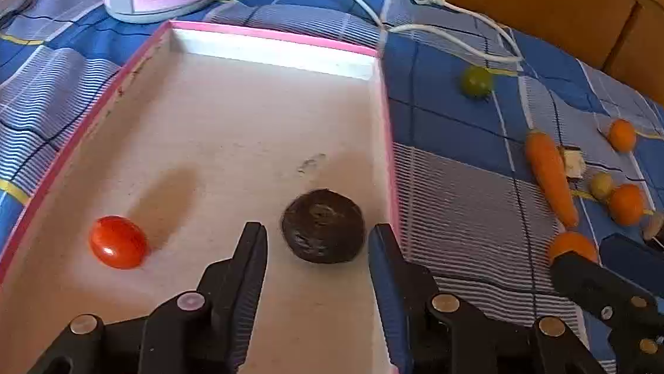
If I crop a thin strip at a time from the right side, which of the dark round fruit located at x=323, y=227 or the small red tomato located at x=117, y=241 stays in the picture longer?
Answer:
The small red tomato.
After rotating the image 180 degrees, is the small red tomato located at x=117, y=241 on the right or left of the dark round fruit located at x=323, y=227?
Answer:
Right.
